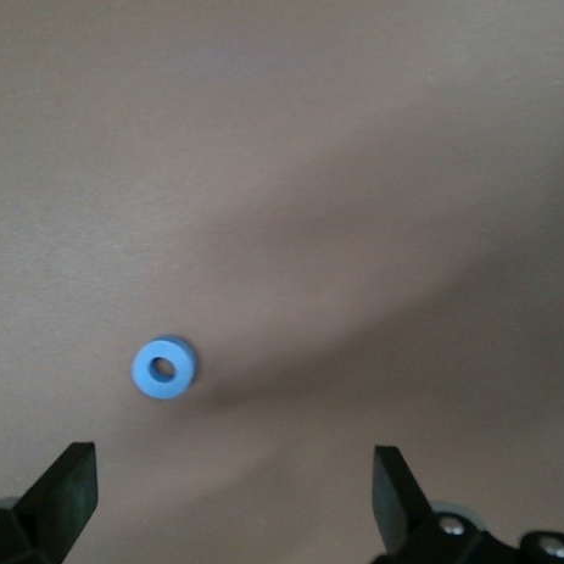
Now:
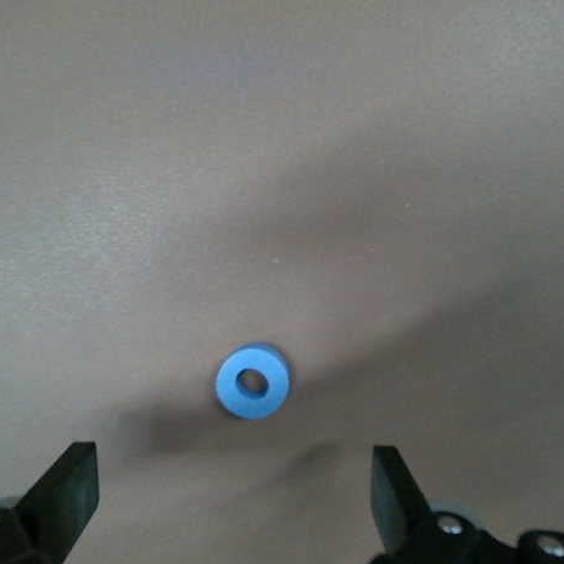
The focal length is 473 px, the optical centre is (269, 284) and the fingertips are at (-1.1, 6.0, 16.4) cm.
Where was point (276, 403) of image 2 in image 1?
[183, 385]
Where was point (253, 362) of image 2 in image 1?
[163, 351]
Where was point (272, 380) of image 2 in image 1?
[178, 366]
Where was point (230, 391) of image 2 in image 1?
[146, 377]
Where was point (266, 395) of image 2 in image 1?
[174, 379]
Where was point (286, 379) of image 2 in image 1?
[189, 364]
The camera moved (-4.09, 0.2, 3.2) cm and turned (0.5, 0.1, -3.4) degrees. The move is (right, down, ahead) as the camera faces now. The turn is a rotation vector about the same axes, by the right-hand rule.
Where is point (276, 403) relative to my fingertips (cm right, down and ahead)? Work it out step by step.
In image 1: (183, 385)
Lens distortion: small
Corrected for the turn = (183, 385) rotated by (-0.5, -0.1, 3.4) degrees = (176, 384)
Shift in x = 176 - 276 = -100 px
Pixels from centre = 176 - 269 = -93 px
Depth = (focal length · move right - pixels from centre · move ahead) / shift = (473 · (-4.09) - (-93) · 3.2) / (-100) = (-1934.57 - (-297.6)) / (-100) = -1636.97 / (-100) = 16.4 cm
Right of the camera = (x - centre x) · depth / focal length = (276 - 269) · 16.4 / 473 = 0.2 cm
Down from the camera = (y - centre y) · depth / focal length = (403 - 284) · 16.4 / 473 = 4.1 cm
From the fingertips = (right, down, depth) - fingertips = (0.2, 4.1, 16.4) - (-1.1, 6.0, 16.4) = (1.3, -1.9, 0.0) cm
Between the fingers? no
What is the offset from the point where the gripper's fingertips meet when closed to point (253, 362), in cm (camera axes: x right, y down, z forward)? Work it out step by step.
In image 1: (163, 351)
Lens distortion: small
Corrected for the turn = (163, 351) rotated by (-0.5, -0.1, 3.4) degrees = (158, 349)
Shift in x = 158 - 253 = -95 px
Pixels from centre = 158 - 269 = -111 px
Depth = (focal length · move right - pixels from centre · move ahead) / shift = (473 · (-4.09) - (-111) · 3.2) / (-95) = (-1934.57 - (-355.2)) / (-95) = -1579.37 / (-95) = 16.6 cm
Right of the camera = (x - centre x) · depth / focal length = (253 - 269) · 16.6 / 473 = -0.6 cm
Down from the camera = (y - centre y) · depth / focal length = (362 - 284) · 16.6 / 473 = 2.7 cm
From the fingertips = (right, down, depth) - fingertips = (-0.6, 2.7, 16.6) - (-1.1, 6.0, 16.4) = (0.5, -3.3, 0.2) cm
Between the fingers? no
